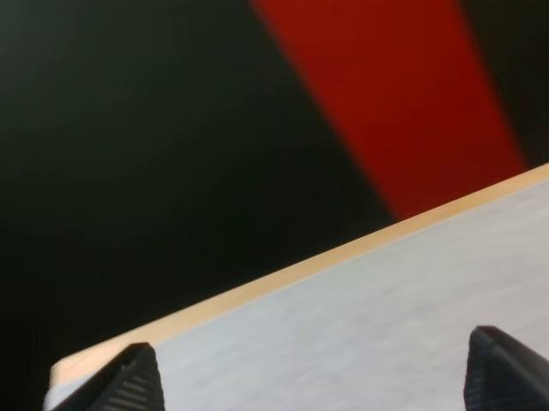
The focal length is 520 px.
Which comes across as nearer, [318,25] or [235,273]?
[318,25]

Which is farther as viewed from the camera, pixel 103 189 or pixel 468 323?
pixel 103 189

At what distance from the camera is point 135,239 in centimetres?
93.5

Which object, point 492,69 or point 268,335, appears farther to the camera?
point 492,69

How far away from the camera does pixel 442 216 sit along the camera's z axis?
28.79 inches

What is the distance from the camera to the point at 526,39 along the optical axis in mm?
984

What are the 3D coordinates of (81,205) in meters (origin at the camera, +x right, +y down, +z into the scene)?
(-0.344, -0.017, 0.888)

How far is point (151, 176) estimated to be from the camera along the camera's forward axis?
2.931ft

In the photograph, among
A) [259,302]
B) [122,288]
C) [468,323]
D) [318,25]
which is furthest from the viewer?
[122,288]

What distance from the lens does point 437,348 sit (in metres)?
0.56

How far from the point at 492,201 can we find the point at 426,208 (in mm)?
391

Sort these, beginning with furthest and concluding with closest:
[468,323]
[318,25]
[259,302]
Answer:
1. [318,25]
2. [259,302]
3. [468,323]

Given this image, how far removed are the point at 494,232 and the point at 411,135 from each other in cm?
37.4

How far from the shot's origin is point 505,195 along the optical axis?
730 millimetres

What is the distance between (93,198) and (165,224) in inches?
5.06

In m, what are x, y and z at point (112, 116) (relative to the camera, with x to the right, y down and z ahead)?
(-0.275, -0.158, 0.837)

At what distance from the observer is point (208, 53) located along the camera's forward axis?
825 mm

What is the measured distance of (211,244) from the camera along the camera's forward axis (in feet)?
3.26

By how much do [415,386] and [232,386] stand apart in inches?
7.87

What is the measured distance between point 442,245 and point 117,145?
1.749 ft

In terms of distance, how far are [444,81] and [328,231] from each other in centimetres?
35.8

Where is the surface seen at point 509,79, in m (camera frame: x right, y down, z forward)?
(0.432, -0.263, 1.018)

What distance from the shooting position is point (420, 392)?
20.63 inches
